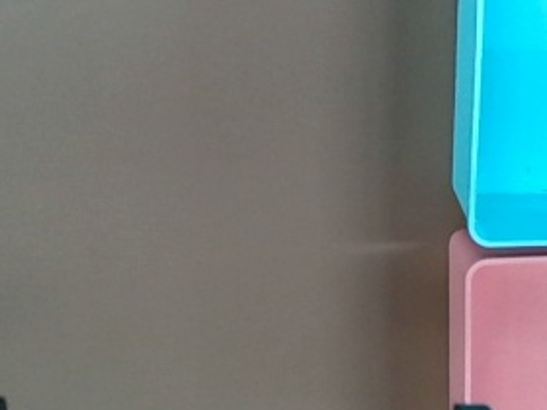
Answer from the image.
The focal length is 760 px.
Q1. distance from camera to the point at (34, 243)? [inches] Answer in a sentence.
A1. The range from the camera to the point at (34, 243) is 23.9 in.

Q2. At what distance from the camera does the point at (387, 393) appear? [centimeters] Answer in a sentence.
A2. The point at (387, 393) is at a depth of 63.0 cm.

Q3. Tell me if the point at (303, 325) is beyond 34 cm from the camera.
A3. yes

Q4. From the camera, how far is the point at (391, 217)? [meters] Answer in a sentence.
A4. The camera sees the point at (391, 217) at a depth of 0.594 m.

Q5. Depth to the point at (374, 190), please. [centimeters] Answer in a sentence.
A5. Seen from the camera, the point at (374, 190) lies at a depth of 58.9 cm.

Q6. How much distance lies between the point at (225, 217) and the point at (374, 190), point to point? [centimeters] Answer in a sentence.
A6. A straight line from the point at (225, 217) to the point at (374, 190) would be 11.8 cm long.

